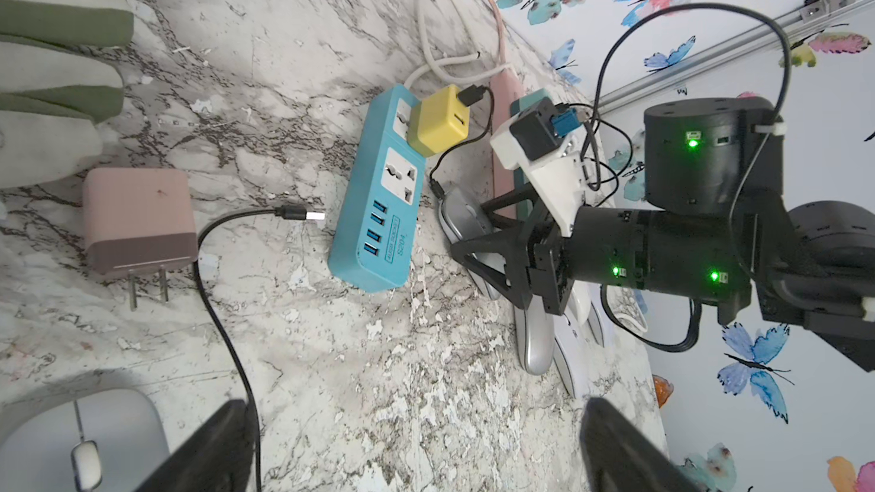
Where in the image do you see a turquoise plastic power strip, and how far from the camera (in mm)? (378, 220), 285 millimetres
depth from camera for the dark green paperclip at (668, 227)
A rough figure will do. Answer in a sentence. This photo doesn't show any dark green paperclip.
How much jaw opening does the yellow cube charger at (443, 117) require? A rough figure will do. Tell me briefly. Approximately 53 millimetres.
